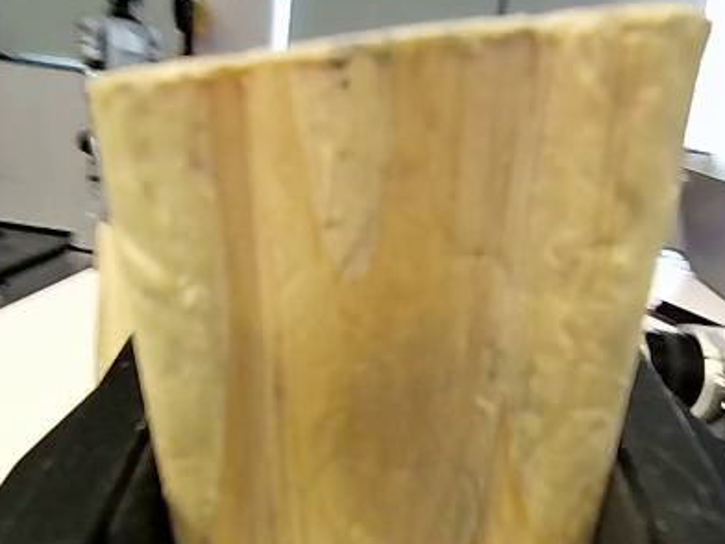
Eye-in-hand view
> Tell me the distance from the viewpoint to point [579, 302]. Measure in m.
The depth is 0.054 metres.
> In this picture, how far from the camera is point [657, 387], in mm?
Roughly 66 millimetres.
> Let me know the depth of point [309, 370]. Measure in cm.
I'd estimate 5.9 centimetres.
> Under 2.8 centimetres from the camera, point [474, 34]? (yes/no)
No
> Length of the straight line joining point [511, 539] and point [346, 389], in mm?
Approximately 24 millimetres.
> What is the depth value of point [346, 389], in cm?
6.0 centimetres from the camera.
